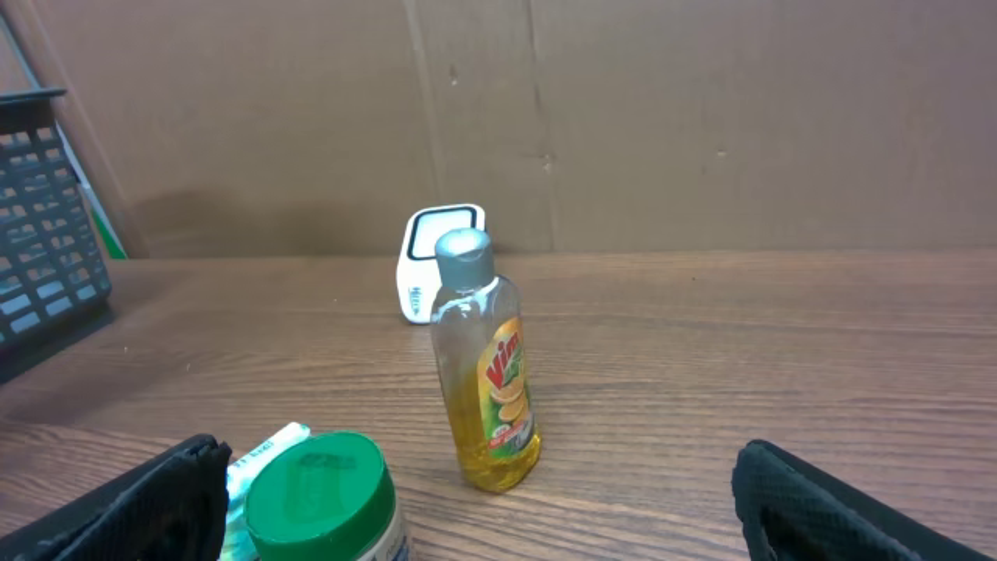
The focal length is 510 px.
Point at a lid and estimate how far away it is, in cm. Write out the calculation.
Position in the image: (320, 499)
Edge pixels: (246, 496), (394, 496)
Size in pixels = 394 - 246 = 148 px
Physical size: about 6.8 cm
Distance = focal length * physical size / size in pixels = 510 * 6.8 / 148 = 23.4 cm
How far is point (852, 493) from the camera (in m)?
0.07
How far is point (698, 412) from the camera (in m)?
0.36
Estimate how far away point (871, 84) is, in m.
0.47
